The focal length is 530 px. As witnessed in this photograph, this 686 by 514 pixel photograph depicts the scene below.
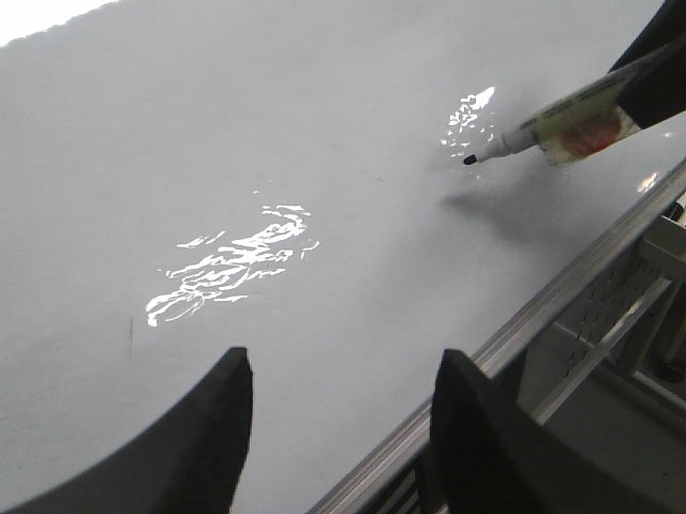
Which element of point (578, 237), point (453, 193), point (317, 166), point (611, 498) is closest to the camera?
point (611, 498)

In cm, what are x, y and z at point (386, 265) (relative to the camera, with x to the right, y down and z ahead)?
(2.3, 1.6, 28.7)

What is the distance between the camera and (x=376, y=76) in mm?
288

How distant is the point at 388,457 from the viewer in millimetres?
279

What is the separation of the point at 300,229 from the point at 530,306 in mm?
155

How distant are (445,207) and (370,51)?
9.6cm

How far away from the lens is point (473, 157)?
30.5 centimetres

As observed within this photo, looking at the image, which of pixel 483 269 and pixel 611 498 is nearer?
pixel 611 498

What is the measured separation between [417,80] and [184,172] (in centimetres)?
13.8

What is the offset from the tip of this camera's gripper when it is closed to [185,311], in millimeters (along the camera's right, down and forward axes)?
(-74, 2, 133)

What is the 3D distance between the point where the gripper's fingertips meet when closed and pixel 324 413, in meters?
0.16

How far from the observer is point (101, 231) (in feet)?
0.77

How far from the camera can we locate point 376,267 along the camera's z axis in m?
0.28

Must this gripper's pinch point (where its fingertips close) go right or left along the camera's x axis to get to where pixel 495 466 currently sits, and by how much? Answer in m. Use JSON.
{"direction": "right", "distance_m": 0.023}

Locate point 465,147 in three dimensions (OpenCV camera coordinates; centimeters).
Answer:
(7.2, -5.2, 31.1)

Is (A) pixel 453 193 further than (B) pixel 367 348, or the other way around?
(A) pixel 453 193

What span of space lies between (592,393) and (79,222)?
49.17 inches

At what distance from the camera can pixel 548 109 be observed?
269 millimetres

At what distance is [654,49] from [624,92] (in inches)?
1.07

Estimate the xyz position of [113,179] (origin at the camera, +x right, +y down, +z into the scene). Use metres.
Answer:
(-0.103, -0.025, 0.237)

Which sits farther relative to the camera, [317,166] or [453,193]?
[453,193]

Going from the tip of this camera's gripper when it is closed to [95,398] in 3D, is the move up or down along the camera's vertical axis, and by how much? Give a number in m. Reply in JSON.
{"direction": "down", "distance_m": 0.038}

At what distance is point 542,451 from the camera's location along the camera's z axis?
0.08 metres

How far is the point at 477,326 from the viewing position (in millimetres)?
310

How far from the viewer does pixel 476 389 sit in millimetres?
94

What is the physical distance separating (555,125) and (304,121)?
12.7 centimetres

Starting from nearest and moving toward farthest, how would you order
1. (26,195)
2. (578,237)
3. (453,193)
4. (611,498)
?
(611,498)
(26,195)
(453,193)
(578,237)
